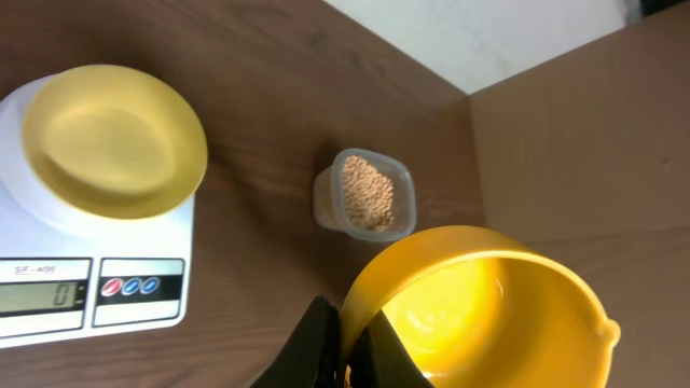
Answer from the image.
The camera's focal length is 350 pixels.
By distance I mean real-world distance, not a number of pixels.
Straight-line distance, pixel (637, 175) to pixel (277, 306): 722 millimeters.
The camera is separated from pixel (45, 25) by 304 millimeters.
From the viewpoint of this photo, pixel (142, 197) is 289 millimeters away.
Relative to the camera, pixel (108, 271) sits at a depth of 287 millimeters.
